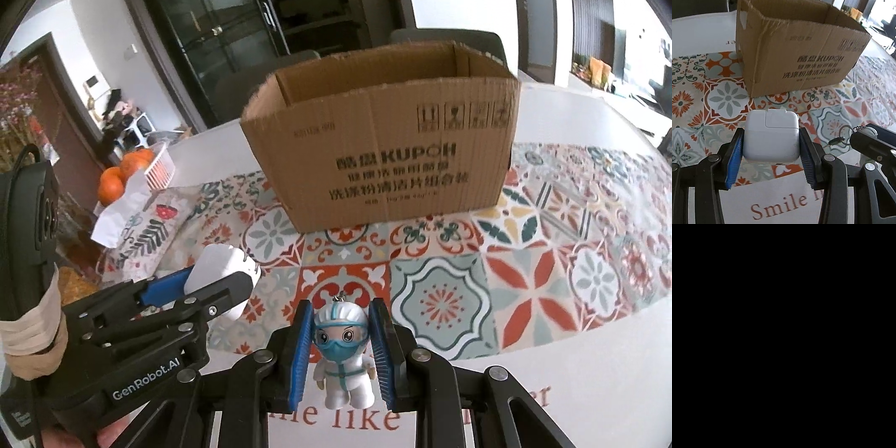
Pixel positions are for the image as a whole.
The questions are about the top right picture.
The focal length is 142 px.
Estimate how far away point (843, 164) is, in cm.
6.8
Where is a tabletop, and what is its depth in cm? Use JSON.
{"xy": [819, 204], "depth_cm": 16.0}
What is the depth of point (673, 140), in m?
0.181
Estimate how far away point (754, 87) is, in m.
0.230
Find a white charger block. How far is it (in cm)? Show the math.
Position in the image: (772, 135)
Edge pixels: (744, 134), (799, 137)
Size in pixels = sqrt((799 - 744)^2 + (137 - 134)^2) = 55 px
True size: about 4.3 cm
Distance from the camera = focal length * true size / size in pixels = 142 * 4.3 / 55 = 11.1 cm
